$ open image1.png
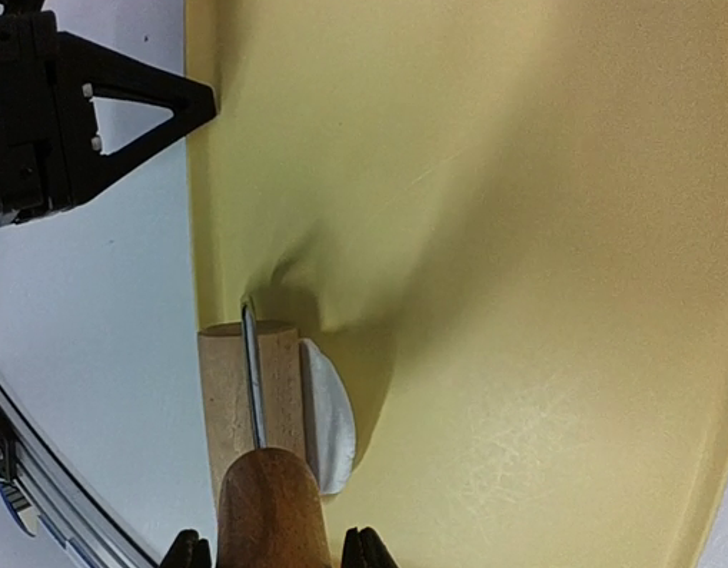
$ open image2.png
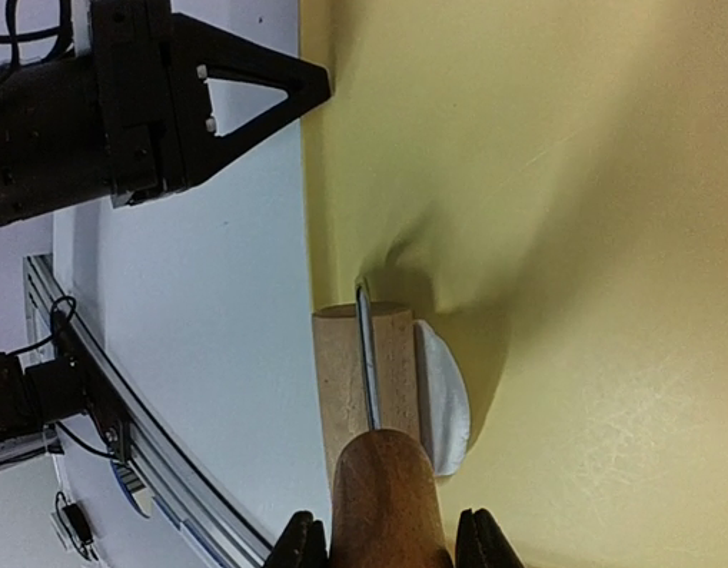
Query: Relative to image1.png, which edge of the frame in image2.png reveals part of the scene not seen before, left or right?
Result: left
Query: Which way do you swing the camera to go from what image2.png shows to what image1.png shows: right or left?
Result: right
